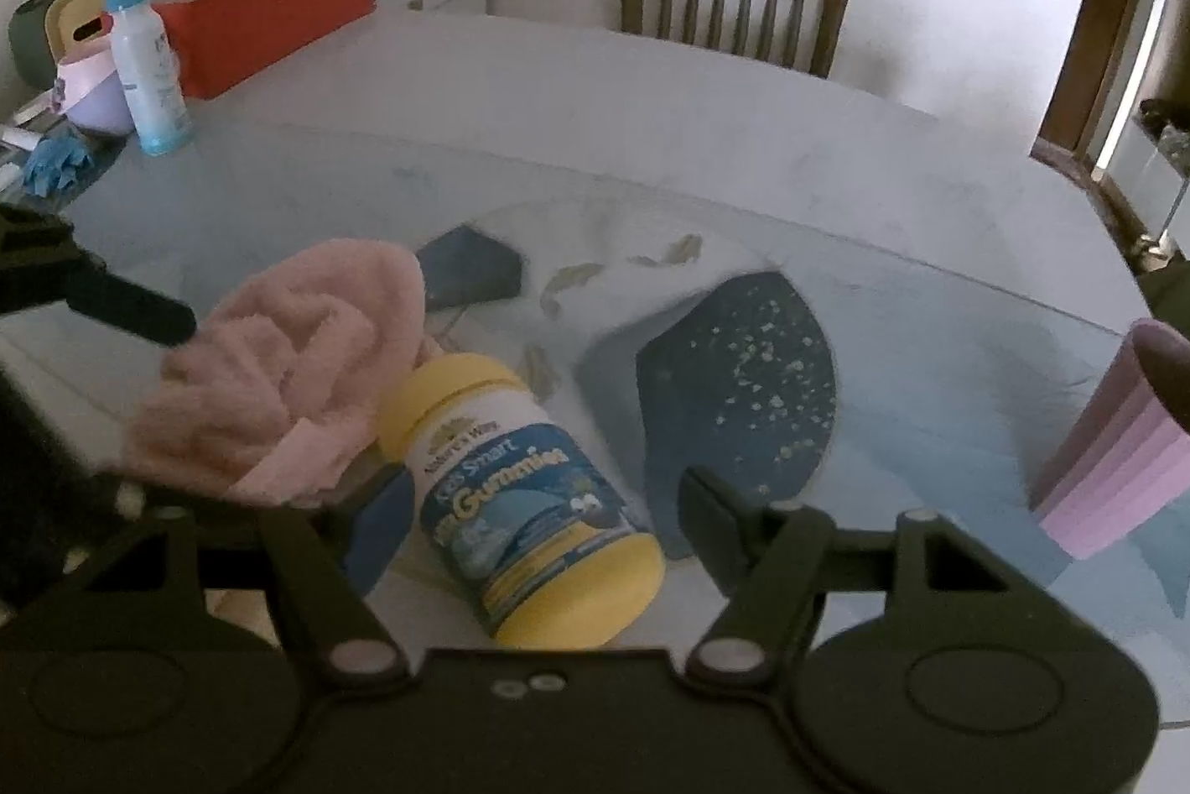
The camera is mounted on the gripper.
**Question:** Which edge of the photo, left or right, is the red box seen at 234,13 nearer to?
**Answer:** Left.

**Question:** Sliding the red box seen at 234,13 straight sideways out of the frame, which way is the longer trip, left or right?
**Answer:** Right.

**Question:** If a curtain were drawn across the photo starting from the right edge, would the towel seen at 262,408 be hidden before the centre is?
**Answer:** No.

